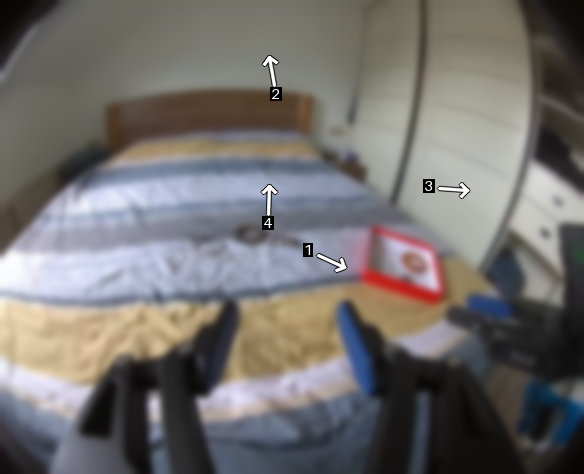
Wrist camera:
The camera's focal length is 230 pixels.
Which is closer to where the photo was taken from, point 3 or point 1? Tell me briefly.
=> Closer: point 1
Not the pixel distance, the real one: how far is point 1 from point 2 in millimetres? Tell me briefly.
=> My estimate is 1933 mm.
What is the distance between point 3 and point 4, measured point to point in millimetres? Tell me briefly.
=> Estimated: 1164 mm.
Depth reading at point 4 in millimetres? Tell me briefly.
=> It's about 927 mm away.
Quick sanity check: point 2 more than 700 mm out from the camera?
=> yes
